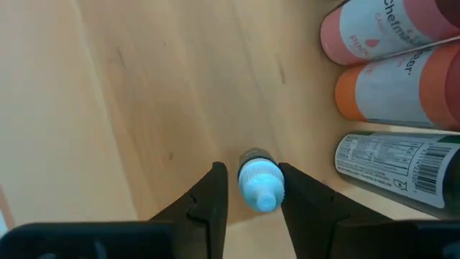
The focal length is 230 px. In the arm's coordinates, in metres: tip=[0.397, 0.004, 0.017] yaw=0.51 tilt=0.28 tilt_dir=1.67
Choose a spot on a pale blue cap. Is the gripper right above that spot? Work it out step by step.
Pale blue cap: pixel (261, 179)
Spot straight below the gripper: (253, 170)
Error right in the picture ≈ -0.003 m
Error up in the picture ≈ 0.004 m
Picture right, in the arm's axes = (cos(yaw), sin(yaw)) = (cos(0.51), sin(0.51)) = (0.873, 0.488)
Picture up, in the arm's axes = (-sin(yaw), cos(yaw)) = (-0.488, 0.873)
Move = error right * picture right + error up * picture up = -0.003 * (0.873, 0.488) + 0.004 * (-0.488, 0.873) = (-0.005, 0.002) m
Target = tip + move = (0.397, 0.004) + (-0.005, 0.002) = (0.392, 0.006) m
Distance to move = sqrt((-0.005)^2 + 0.002^2) = 0.005 m
Lined up (within 0.02 m)? 0.005 < 0.02, so yes
